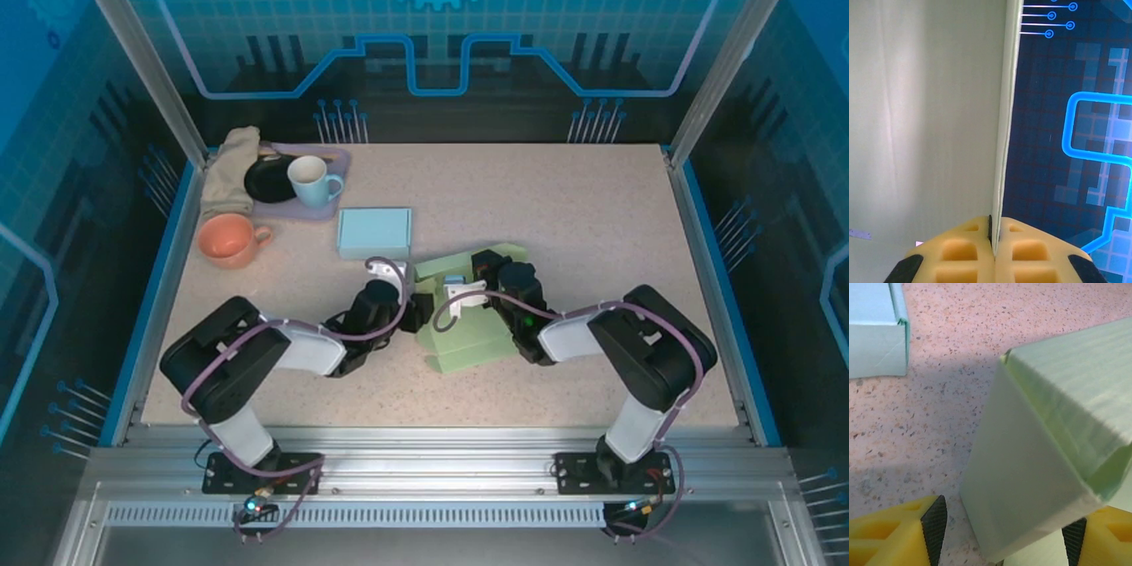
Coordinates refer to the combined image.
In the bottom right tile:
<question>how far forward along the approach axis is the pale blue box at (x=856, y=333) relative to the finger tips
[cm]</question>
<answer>Approx. 6.8 cm</answer>
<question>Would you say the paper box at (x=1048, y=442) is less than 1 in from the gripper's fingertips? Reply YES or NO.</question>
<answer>NO</answer>
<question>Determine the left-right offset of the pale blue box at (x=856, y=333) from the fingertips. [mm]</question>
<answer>Left 83 mm</answer>
